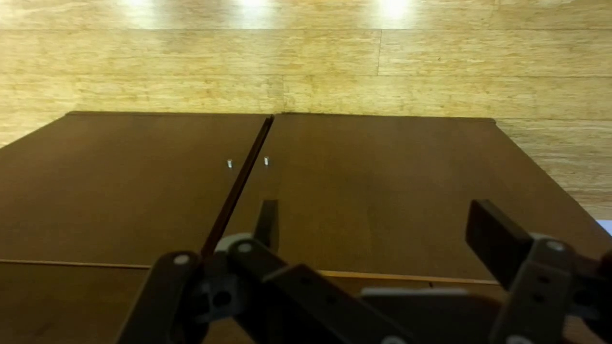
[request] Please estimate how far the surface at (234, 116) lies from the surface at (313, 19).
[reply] 40 cm
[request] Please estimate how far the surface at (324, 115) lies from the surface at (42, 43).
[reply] 96 cm
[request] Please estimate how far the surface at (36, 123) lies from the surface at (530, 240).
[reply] 162 cm
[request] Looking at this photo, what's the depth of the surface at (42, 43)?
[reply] 117 cm
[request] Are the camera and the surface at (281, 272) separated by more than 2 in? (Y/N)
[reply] Y
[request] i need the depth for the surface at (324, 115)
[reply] 120 cm
